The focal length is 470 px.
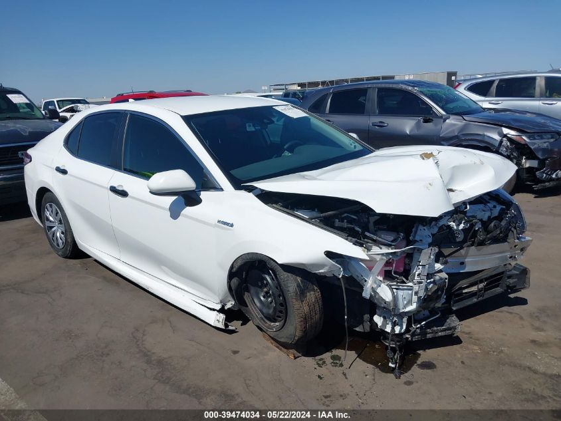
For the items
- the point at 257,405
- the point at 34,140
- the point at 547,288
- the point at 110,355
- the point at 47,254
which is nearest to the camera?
the point at 257,405

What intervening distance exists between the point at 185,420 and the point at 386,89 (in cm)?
632

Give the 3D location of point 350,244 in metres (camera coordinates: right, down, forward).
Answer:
(0.41, 0.20, 2.75)

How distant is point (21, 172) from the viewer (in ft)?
22.2

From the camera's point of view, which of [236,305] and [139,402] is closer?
[139,402]

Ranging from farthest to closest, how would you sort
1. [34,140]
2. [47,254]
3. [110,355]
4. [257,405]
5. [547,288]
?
[34,140] > [47,254] > [547,288] > [110,355] > [257,405]

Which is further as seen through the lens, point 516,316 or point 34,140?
point 34,140

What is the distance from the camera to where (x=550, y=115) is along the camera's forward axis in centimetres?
975

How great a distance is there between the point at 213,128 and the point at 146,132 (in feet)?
2.05

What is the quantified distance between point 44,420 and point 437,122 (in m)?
6.30

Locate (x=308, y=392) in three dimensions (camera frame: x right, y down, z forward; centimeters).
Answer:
(17, 112, 288)

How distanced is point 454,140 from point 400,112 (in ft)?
3.41

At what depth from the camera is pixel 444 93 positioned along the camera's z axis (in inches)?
302

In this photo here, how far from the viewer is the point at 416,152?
157 inches

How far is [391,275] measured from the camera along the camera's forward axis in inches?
112

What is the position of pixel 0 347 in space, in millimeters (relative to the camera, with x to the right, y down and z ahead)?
(-2137, 1044, 3559)

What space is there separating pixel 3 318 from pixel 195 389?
2115mm

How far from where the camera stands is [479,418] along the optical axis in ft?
8.47

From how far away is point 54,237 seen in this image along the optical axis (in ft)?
16.9

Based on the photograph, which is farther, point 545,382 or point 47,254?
point 47,254

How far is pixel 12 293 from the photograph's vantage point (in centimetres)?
447

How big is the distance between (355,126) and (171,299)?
16.9 ft

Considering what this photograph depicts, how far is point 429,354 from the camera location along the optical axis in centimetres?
320
